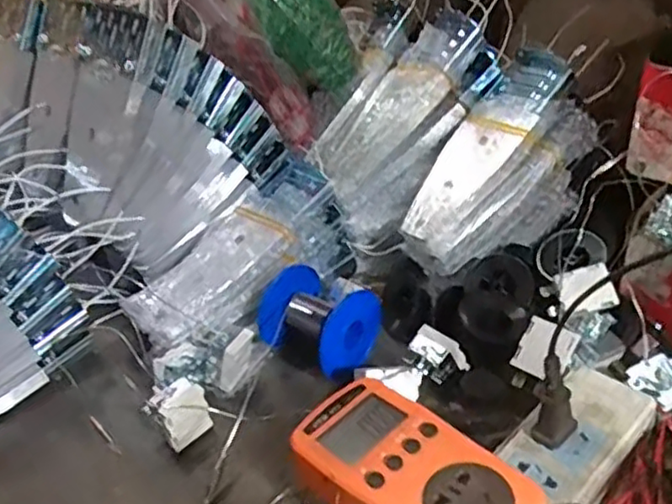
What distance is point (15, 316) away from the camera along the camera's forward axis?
45.1 centimetres

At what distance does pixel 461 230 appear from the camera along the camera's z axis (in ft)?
1.619

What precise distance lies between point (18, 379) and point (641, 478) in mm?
411

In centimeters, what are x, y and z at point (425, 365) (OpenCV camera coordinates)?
(6.1, 7.7, 44.9)

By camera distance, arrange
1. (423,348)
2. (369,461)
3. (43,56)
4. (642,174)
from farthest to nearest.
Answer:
1. (43,56)
2. (642,174)
3. (423,348)
4. (369,461)

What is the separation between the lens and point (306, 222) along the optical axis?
530 millimetres

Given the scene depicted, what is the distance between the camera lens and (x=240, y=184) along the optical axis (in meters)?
0.556

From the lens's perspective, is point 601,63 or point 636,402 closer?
point 636,402

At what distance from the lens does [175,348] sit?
0.481 meters

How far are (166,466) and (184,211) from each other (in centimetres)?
19.9

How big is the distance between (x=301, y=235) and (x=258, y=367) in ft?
0.357

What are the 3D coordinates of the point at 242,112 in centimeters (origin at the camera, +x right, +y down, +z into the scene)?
(-7.4, -11.1, 52.9)

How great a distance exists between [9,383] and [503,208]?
1.251ft

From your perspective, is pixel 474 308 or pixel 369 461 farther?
pixel 474 308

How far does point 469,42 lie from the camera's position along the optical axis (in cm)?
54.0

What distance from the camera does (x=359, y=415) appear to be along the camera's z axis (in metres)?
0.366

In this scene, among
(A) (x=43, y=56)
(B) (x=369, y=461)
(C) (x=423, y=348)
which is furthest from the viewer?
(A) (x=43, y=56)

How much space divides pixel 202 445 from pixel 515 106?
344mm

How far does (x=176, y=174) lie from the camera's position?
1.683 ft

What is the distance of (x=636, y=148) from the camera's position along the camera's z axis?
0.498 m

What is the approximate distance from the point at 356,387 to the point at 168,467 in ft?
0.499

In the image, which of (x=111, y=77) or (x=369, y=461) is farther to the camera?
(x=111, y=77)

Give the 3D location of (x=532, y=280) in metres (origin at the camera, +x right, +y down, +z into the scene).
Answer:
(0.143, 0.021, 0.483)
